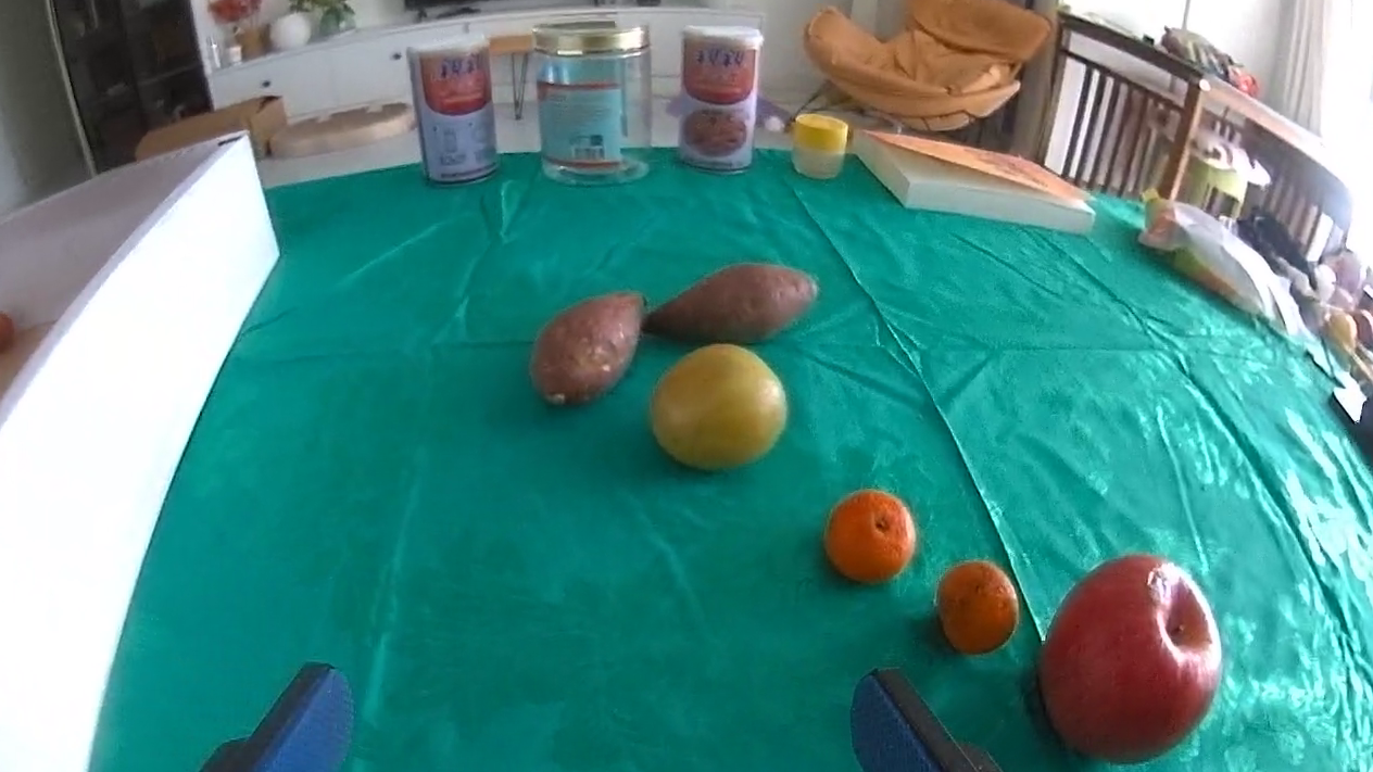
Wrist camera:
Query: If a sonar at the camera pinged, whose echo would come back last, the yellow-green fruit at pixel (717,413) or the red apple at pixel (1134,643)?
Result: The yellow-green fruit
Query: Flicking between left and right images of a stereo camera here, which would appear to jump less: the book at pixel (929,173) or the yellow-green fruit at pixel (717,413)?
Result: The book
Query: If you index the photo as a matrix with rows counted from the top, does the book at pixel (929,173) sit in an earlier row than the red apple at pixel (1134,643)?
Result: Yes
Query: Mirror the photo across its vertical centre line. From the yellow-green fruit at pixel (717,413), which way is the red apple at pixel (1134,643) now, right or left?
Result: Left
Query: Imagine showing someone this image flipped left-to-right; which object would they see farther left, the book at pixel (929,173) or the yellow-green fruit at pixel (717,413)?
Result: The book
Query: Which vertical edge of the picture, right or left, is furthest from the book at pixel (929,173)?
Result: Left
